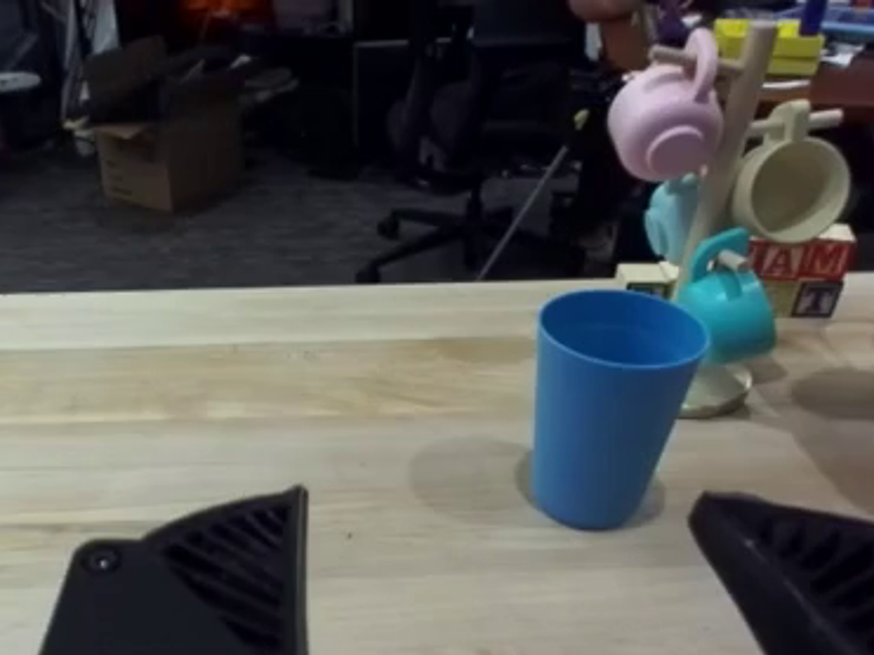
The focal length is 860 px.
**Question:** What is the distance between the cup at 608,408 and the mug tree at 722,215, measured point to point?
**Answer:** Roughly 17.8 centimetres.

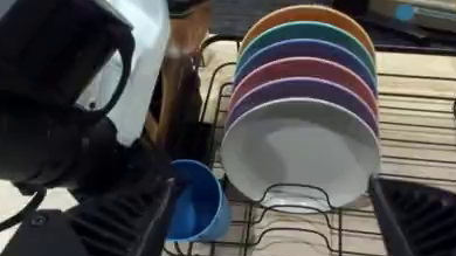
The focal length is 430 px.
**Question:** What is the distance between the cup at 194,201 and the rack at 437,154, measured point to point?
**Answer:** Roughly 33.8 centimetres.

